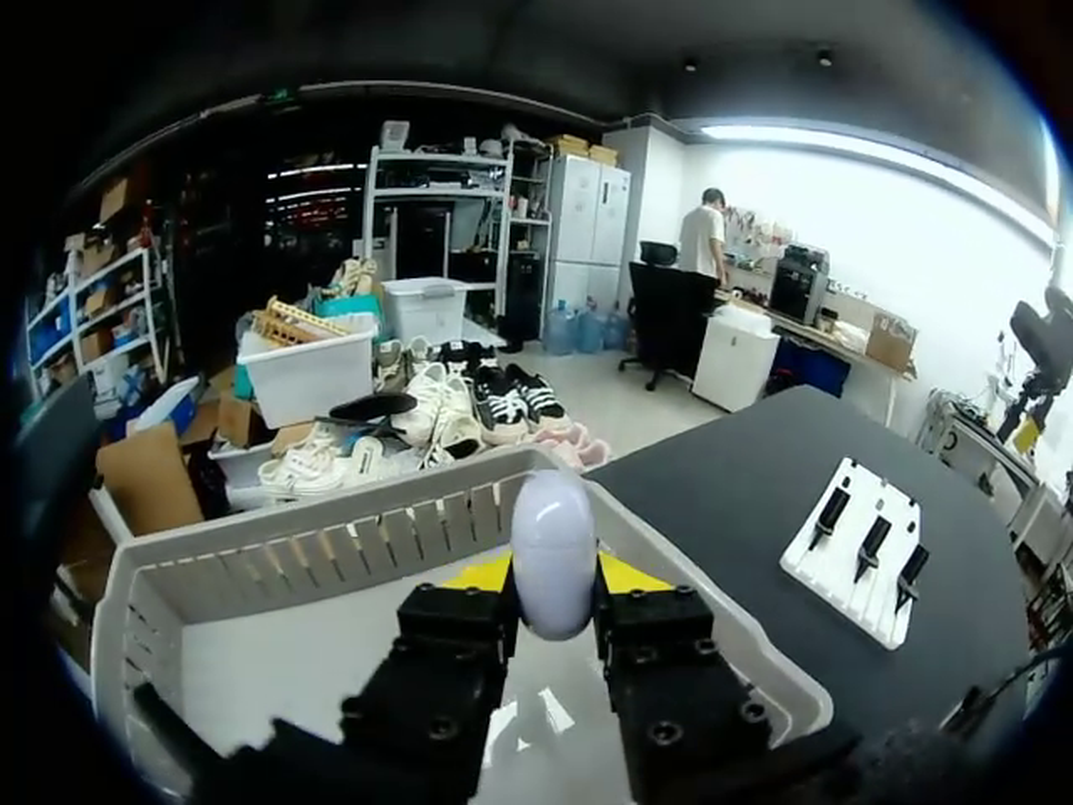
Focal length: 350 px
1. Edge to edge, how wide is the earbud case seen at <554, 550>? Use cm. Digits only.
2.5
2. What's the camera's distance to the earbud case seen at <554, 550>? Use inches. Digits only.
3.7
